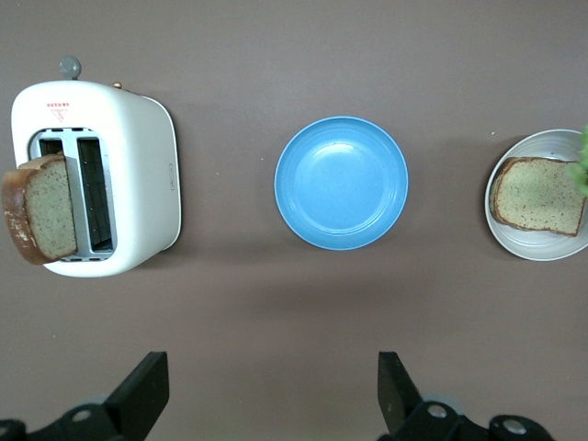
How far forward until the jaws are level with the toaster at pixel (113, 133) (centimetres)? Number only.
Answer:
23.5
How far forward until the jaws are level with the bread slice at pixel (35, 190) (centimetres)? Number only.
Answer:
18.7
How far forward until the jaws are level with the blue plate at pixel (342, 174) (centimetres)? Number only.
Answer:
39.1
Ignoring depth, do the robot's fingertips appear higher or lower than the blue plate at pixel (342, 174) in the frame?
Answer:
lower
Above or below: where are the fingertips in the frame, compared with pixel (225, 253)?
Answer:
below
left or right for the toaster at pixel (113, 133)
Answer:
left
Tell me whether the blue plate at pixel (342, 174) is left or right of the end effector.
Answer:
right
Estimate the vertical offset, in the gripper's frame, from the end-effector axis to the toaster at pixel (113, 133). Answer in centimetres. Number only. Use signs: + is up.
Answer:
14.2
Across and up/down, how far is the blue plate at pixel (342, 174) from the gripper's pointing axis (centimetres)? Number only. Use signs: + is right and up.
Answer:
[7.9, 10.5]
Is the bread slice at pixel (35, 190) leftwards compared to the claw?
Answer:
yes
